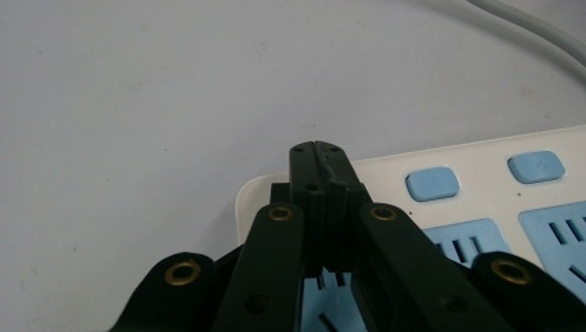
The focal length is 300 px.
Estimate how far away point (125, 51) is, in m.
0.186
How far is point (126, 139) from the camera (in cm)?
15.8
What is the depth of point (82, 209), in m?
0.141
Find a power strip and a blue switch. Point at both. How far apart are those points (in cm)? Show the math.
Power strip: at (491, 194), depth ~ 11.0 cm
Blue switch: at (431, 183), depth ~ 11.1 cm
Gap in the image plane ~ 2.2 cm
Depth gap = 11.1 - 11.0 = 0.1 cm
Distance = sqrt(gap in the image plane**2 + depth gap**2) = sqrt(2.2**2 + 0.1**2) = 2.2 cm
